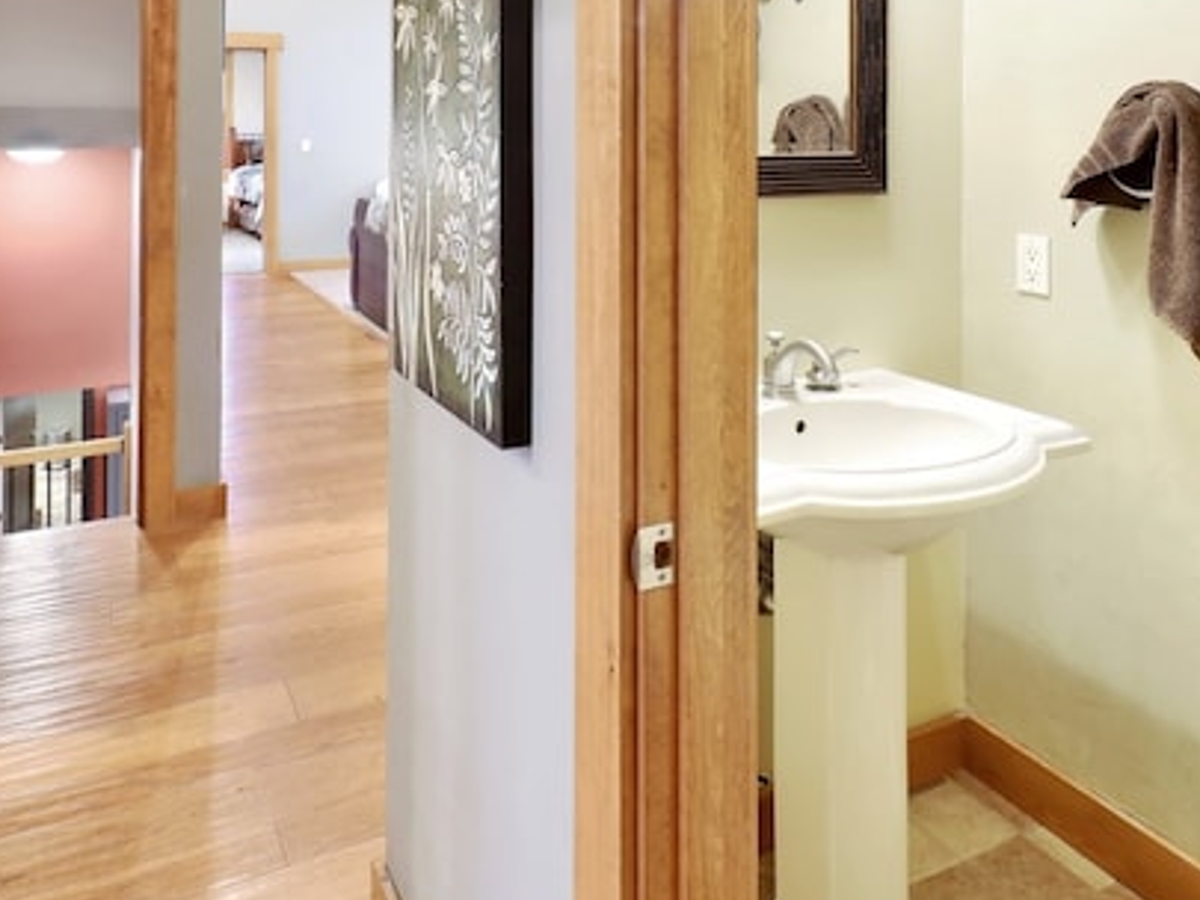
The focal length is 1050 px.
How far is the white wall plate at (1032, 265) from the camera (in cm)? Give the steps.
Opposite edges: (1033, 233), (1032, 296)
Actual size ≈ 11.9 cm
Apparent size = sqrt((1033 - 1032)^2 + (296 - 233)^2) = 63 px
Distance = focal length * actual size / apparent size = 1050 * 11.9 / 63 = 198.3 cm
